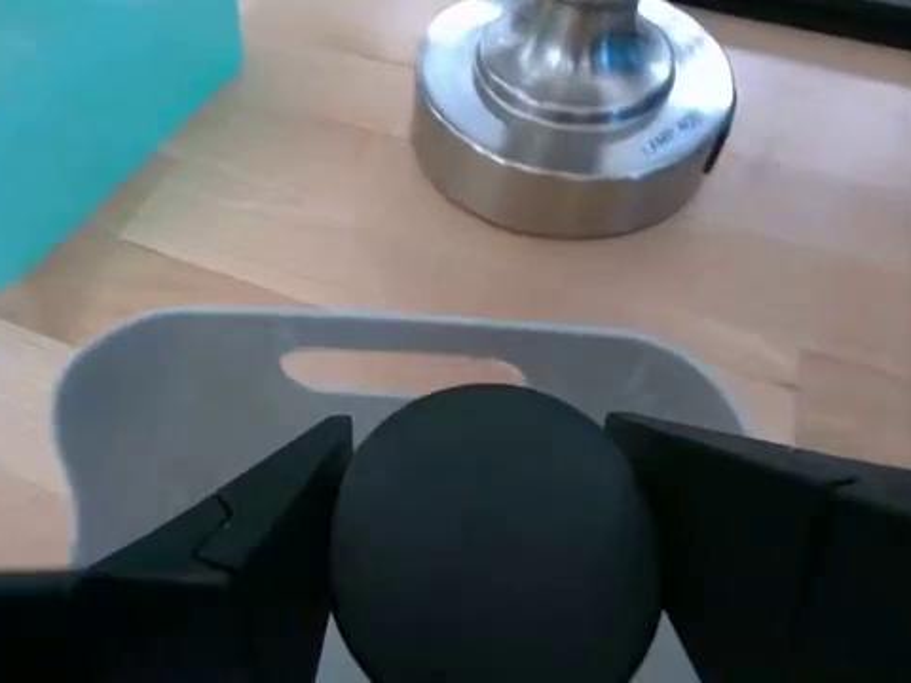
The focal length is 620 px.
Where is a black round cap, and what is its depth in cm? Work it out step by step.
Pixel: (496, 562)
Endpoints: (333, 534), (653, 534)
Span in pixels = 653 - 333 = 320 px
Actual span ≈ 4.2 cm
Depth = focal length * actual span / span in pixels = 620 * 4.2 / 320 = 8.1 cm
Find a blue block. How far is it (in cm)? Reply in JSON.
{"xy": [6, 103], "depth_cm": 19.6}
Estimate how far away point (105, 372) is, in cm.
12.7
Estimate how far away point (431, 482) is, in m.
0.08
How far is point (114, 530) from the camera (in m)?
0.14
